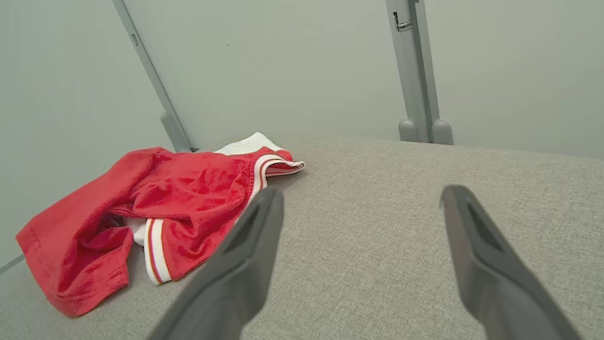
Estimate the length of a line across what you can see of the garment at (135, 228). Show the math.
True span ≈ 29.4 cm
Edges: (43, 291), (267, 139)
Span in the image = sqrt((267 - 43)^2 + (291 - 139)^2) = 271 px
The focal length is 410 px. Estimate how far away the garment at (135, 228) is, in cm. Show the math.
Distance from the camera = focal length * true span / span in the image = 410 * 29.4 / 271 = 44.5 cm
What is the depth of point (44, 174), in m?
1.10
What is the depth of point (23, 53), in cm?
101.8
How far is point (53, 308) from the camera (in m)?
0.36
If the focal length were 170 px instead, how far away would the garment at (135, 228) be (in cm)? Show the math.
Distance from the camera = focal length * true span / span in the image = 170 * 29.4 / 271 = 18.4 cm
